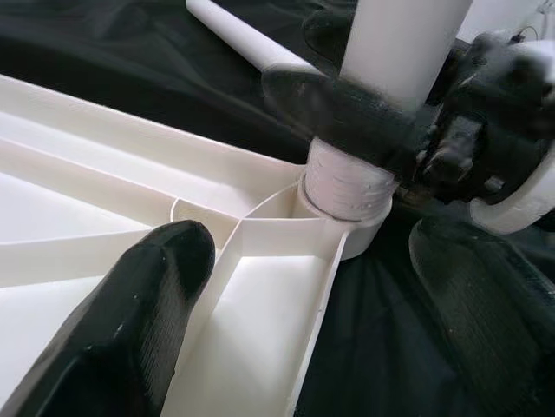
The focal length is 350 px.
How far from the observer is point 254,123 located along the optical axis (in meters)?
0.28

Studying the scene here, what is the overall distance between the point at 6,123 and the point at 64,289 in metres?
0.17

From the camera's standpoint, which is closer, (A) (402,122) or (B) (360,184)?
(A) (402,122)

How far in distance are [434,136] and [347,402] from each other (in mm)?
120

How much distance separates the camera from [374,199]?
175 mm

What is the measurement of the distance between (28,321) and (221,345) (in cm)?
8.8

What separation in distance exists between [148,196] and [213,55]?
0.23 metres

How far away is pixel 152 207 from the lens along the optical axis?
0.645 feet

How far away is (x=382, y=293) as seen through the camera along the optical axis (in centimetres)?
19.6

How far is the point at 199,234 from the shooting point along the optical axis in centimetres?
9.2

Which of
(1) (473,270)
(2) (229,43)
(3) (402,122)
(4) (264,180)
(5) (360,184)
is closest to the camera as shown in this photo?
(1) (473,270)

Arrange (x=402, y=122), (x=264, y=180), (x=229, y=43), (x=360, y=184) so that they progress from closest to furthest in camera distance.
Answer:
1. (x=402, y=122)
2. (x=360, y=184)
3. (x=264, y=180)
4. (x=229, y=43)

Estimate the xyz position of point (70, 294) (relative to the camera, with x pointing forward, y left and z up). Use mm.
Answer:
(170, 102, -42)

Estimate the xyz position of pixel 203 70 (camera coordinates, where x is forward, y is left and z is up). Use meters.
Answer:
(0.336, 0.074, 0.132)

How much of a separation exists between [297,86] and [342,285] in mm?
114

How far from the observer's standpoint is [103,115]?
24.3 centimetres

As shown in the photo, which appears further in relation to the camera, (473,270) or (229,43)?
(229,43)

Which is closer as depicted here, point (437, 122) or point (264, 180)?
point (437, 122)

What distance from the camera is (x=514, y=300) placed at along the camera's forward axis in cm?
6.2

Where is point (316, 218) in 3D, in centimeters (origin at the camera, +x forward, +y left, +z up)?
(18.4, -1.9, -0.5)

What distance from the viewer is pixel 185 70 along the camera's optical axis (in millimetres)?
332

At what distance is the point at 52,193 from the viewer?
216mm

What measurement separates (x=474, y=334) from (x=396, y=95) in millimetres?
94
